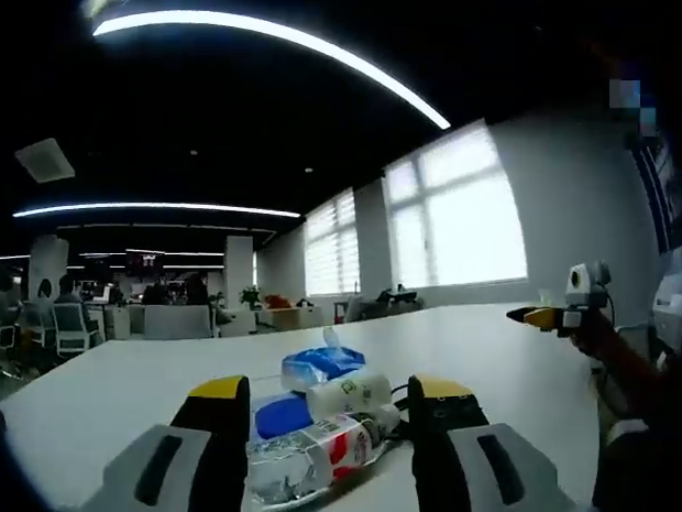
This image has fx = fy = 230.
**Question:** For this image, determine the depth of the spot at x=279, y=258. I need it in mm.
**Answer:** 5906 mm

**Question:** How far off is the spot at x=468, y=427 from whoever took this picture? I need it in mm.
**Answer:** 54 mm

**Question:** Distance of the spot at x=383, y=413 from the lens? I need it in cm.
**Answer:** 20.9 cm

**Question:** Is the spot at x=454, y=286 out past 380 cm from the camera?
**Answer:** No

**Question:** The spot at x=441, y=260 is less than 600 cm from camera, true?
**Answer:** Yes

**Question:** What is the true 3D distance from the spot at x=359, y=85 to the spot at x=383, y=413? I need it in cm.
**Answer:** 275.3 cm

